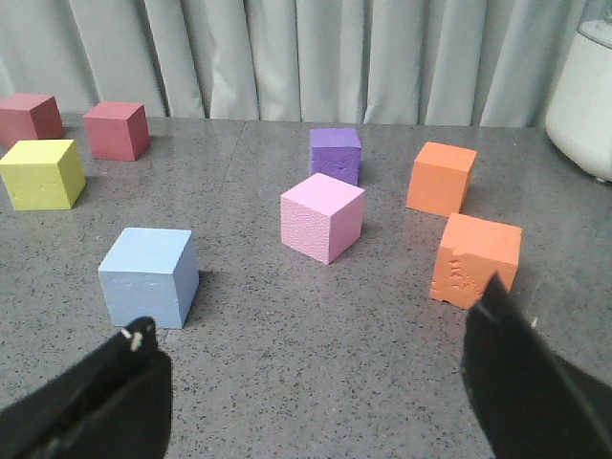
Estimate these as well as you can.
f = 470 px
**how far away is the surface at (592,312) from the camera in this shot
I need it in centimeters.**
Approx. 41.8 centimeters.

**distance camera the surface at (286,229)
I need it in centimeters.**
Approx. 48.1 centimeters.

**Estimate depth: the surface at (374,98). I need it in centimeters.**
Approx. 74.6 centimeters.

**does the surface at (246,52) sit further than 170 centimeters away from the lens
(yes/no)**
No.

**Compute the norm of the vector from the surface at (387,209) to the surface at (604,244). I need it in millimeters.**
Approx. 229 millimeters.

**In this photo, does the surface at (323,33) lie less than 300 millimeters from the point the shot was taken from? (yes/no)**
No.

